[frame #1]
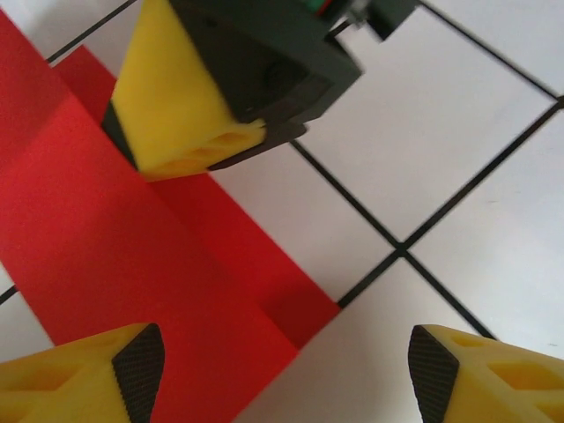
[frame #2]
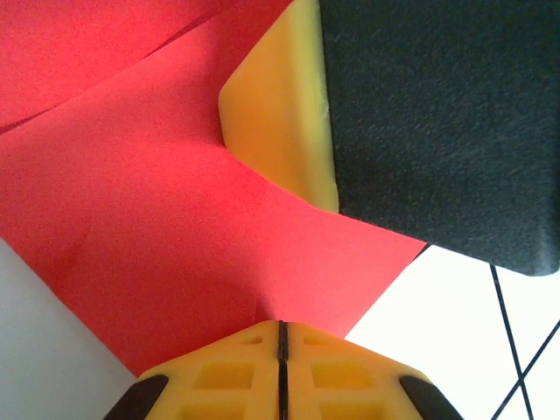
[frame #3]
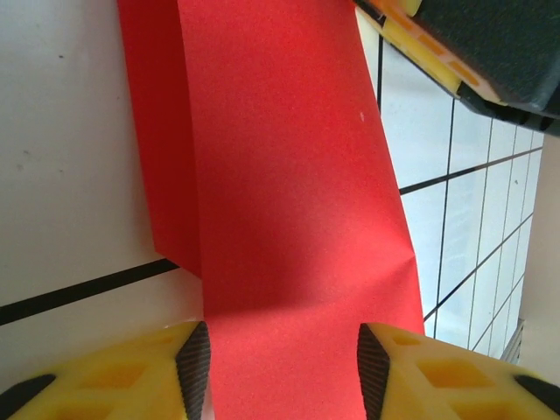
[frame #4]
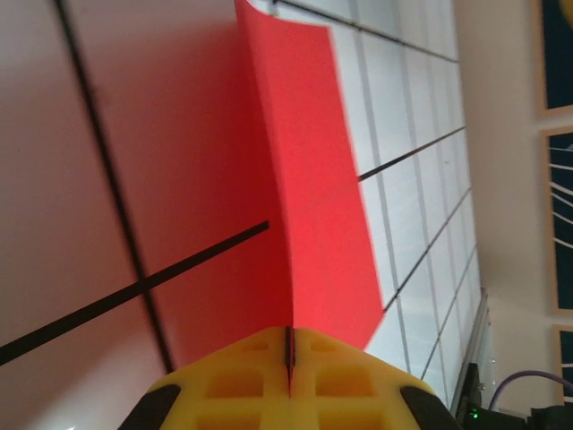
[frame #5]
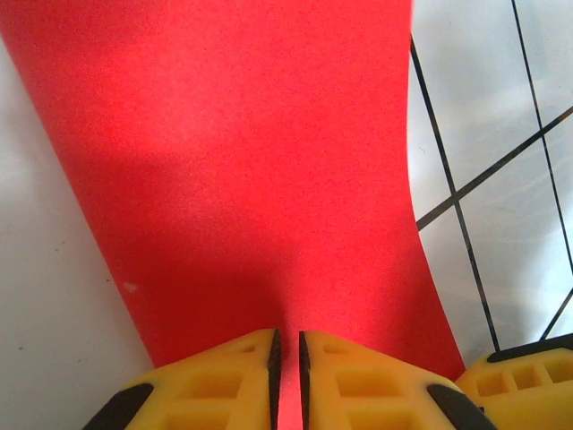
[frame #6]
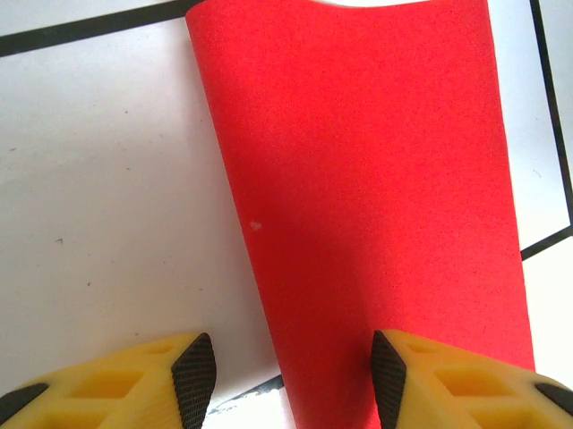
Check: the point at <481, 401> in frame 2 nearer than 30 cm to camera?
Yes.
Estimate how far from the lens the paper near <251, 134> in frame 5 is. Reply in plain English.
Seen from the camera, the paper near <251, 134> in frame 5 lies at a depth of 9.3 cm.
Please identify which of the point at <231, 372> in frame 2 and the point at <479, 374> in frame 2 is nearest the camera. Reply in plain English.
Comparing the point at <231, 372> in frame 2 and the point at <479, 374> in frame 2, the smaller distance from the camera belongs to the point at <231, 372> in frame 2.
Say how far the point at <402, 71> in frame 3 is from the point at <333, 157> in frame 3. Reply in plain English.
A string stretched from the point at <402, 71> in frame 3 to the point at <333, 157> in frame 3 would measure 7.5 cm.
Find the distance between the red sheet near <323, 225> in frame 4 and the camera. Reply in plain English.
The picture puts the red sheet near <323, 225> in frame 4 at a depth of 19.4 cm.
